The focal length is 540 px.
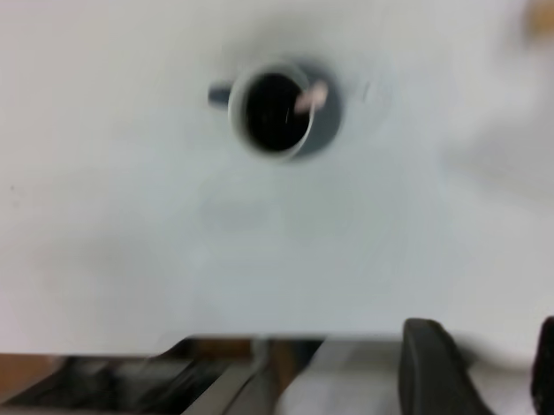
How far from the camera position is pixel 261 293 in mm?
609

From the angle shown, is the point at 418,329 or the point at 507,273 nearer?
the point at 418,329

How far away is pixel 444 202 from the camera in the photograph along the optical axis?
1.715ft

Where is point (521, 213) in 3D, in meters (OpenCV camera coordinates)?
(0.225, 0.005, 0.501)

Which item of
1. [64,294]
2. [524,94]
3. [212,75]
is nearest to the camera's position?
[524,94]

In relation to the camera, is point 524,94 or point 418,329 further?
point 524,94

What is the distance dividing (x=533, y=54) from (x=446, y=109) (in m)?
0.08

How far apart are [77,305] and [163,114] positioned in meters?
0.28

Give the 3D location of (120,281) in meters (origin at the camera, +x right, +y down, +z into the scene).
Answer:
(-0.195, 0.092, 0.673)

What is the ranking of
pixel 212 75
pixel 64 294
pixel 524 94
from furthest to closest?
pixel 64 294
pixel 212 75
pixel 524 94

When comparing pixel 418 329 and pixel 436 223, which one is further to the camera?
pixel 436 223

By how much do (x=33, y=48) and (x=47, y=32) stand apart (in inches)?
1.17

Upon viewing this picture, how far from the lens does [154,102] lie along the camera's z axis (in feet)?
2.01

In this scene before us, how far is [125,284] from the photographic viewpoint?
672mm

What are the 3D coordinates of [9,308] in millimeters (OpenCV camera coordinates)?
(-370, 140, 748)

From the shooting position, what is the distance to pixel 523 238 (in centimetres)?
50.4

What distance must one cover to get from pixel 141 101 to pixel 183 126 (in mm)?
59

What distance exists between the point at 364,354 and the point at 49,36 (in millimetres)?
513

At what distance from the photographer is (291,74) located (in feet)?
1.55

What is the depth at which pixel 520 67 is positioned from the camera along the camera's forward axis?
476mm

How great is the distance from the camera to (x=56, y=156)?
0.67 meters

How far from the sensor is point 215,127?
59.2cm

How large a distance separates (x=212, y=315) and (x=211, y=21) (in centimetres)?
33.1
